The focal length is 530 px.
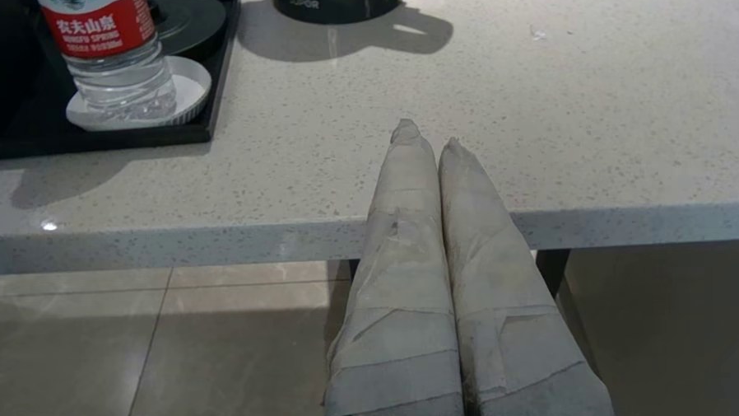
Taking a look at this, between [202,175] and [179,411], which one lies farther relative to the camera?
[179,411]

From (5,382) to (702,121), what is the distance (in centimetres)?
144.1

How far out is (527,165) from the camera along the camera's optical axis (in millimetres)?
366

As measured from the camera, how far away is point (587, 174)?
35.8cm

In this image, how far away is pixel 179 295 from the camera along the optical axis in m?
1.380

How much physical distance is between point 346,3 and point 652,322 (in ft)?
2.206

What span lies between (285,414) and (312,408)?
2.34 inches

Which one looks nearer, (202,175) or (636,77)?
(202,175)

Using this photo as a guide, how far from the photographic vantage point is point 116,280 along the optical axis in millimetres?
1418

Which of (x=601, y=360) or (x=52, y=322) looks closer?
(x=601, y=360)

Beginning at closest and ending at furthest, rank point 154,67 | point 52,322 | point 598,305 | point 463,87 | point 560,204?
point 560,204
point 154,67
point 463,87
point 598,305
point 52,322

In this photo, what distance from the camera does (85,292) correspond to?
1400mm

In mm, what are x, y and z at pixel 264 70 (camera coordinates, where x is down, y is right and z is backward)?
(-119, -89, -462)

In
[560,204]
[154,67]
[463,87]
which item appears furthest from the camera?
[463,87]

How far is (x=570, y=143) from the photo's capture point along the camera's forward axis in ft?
1.250

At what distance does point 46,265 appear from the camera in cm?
35.4

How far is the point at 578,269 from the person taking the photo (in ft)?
3.615

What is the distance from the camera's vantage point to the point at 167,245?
34.5 cm

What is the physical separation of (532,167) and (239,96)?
23.8 cm

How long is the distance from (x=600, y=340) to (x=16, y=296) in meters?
1.402

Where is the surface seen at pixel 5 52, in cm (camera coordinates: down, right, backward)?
(-12.1, -28.2, -42.1)

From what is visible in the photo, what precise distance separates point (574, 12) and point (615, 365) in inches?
27.44

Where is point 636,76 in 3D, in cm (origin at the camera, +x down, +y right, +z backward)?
(-11.2, 22.9, -43.8)
